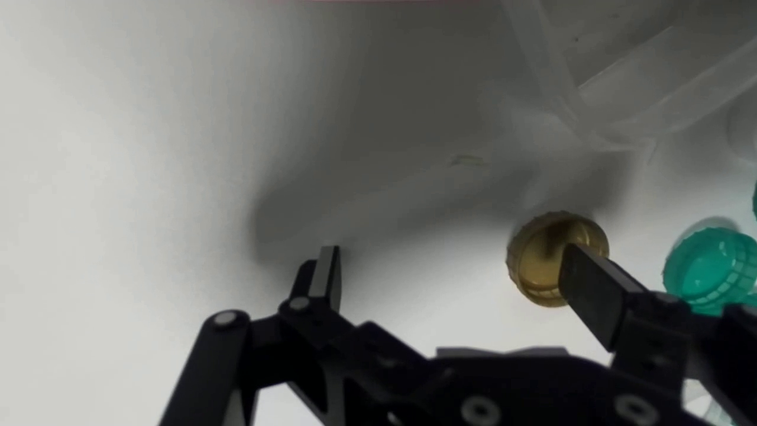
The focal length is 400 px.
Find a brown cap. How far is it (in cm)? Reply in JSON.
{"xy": [537, 261], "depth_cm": 16.5}
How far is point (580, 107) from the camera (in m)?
0.152
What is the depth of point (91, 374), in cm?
15.4
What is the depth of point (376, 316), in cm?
16.6
